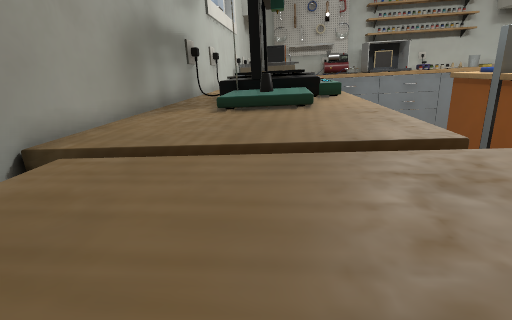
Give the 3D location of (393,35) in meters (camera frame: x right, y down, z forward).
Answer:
(1.661, -1.504, 3.516)

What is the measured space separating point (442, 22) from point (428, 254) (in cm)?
425.8

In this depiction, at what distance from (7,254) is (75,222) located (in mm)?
35

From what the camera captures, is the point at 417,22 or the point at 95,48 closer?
the point at 95,48

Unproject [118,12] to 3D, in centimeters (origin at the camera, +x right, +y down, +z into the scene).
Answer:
(-29.1, -31.2, 61.6)

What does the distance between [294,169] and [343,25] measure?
3792 millimetres

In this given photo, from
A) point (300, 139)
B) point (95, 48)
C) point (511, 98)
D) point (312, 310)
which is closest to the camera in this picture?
point (312, 310)

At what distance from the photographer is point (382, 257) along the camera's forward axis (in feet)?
0.425

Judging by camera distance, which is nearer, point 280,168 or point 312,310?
point 312,310

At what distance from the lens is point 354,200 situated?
0.609 ft

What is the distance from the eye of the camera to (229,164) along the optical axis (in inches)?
10.70

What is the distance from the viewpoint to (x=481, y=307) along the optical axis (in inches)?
3.96

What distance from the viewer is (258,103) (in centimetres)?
65.6

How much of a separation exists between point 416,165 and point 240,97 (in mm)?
470

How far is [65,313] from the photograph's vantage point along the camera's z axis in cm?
10.8

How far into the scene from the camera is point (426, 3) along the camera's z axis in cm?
338.6

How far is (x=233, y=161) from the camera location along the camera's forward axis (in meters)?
0.280

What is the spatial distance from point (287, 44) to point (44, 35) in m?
3.521

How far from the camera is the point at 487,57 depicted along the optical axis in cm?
349.2

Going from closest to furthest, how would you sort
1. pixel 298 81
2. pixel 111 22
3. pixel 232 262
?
pixel 232 262 → pixel 111 22 → pixel 298 81

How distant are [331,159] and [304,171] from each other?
0.042 meters

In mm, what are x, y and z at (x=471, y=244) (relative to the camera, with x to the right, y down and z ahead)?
(100, 39, 135)
